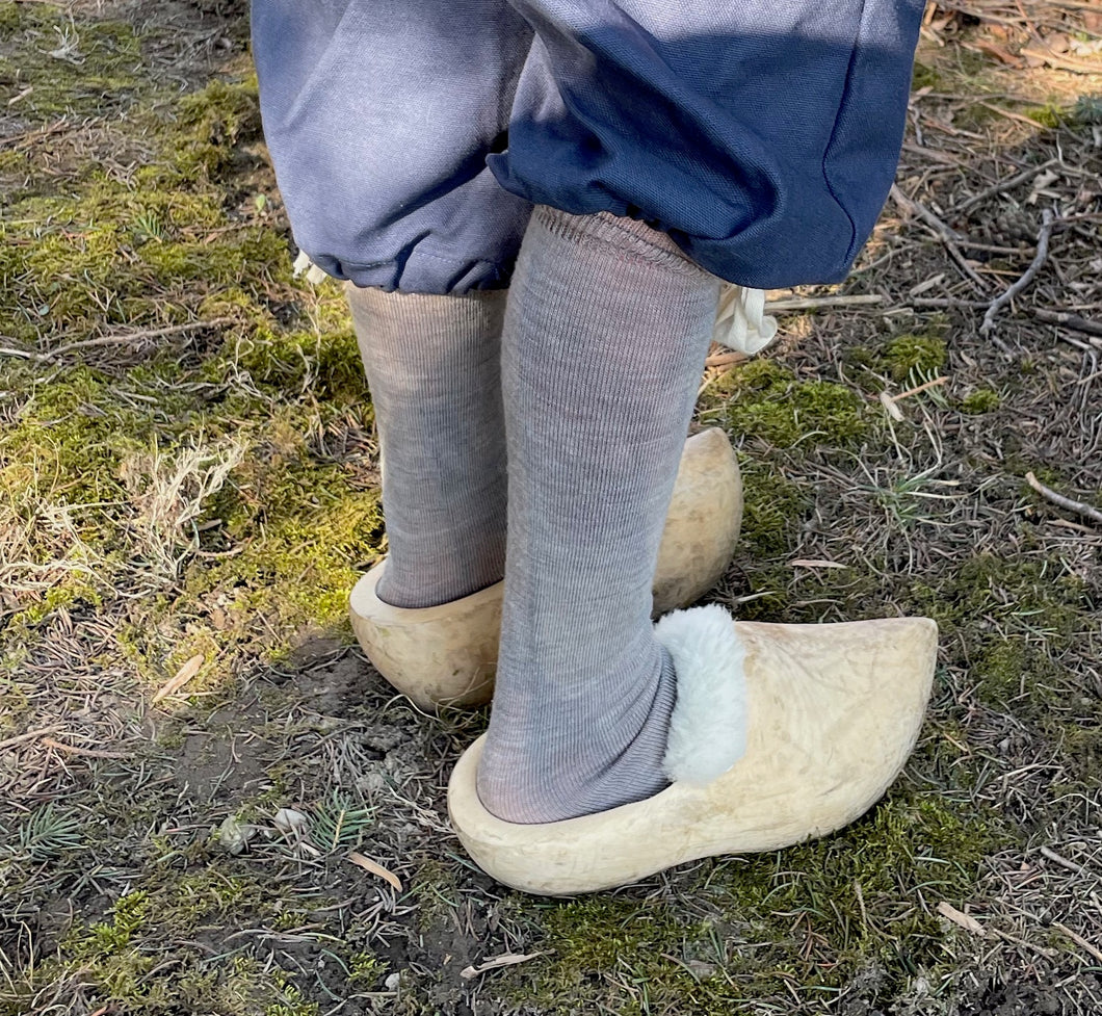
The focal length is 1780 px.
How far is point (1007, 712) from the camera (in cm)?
122.4
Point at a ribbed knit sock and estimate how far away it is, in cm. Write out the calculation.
Location: (588, 512)
Edges: (567, 815), (610, 216)
Size in pixels = √((610 - 567)² + (815 - 216)²) = 601 px
True size ≈ 32.8 cm
Depth = focal length × true size / size in pixels = 1780 × 32.8 / 601 = 97.1 cm
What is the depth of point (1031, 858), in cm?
112.6
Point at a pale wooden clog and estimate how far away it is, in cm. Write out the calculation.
Location: (778, 777)
Edges: (497, 880), (934, 668)
Size in pixels = √((934 - 497)² + (880 - 668)²) = 486 px
True size ≈ 29.9 cm
Depth = focal length × true size / size in pixels = 1780 × 29.9 / 486 = 109.5 cm
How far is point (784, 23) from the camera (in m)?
0.825
